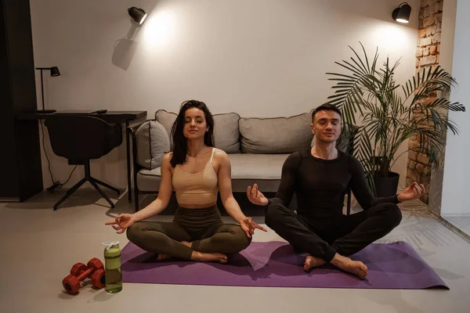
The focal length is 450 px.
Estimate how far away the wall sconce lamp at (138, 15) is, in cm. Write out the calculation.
Opposite edges: (128, 8), (144, 20)
Actual size: about 18.4 cm
Size in the image = sqrt((144 - 128)^2 + (20 - 8)^2) = 20 px
Distance from the camera = focal length * actual size / size in the image = 450 * 18.4 / 20 = 414.0 cm
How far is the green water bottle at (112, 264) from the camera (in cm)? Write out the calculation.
Opposite edges: (111, 242), (114, 293)
Actual size: about 25.6 cm
Size in the image = sqrt((114 - 111)^2 + (293 - 242)^2) = 51 px
Distance from the camera = focal length * actual size / size in the image = 450 * 25.6 / 51 = 225.9 cm
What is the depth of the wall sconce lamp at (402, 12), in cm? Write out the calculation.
Opposite edges: (403, 2), (403, 23)
Actual size: about 18.6 cm
Size in the image = 23 - 2 = 21 px
Distance from the camera = focal length * actual size / size in the image = 450 * 18.6 / 21 = 398.6 cm
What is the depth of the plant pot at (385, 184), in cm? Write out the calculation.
Opposite edges: (389, 171), (388, 196)
Actual size: about 20.3 cm
Size in the image = sqrt((389 - 388)^2 + (196 - 171)^2) = 25 px
Distance from the camera = focal length * actual size / size in the image = 450 * 20.3 / 25 = 365.4 cm
